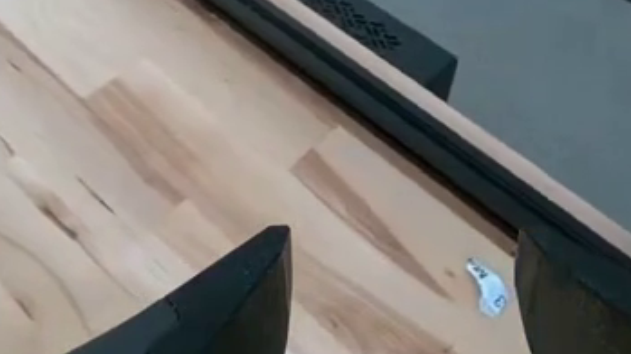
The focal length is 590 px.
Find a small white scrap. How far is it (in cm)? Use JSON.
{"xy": [489, 289], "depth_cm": 28.0}
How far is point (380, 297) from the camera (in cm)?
27.7
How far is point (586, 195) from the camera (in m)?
1.219
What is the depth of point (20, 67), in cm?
34.0
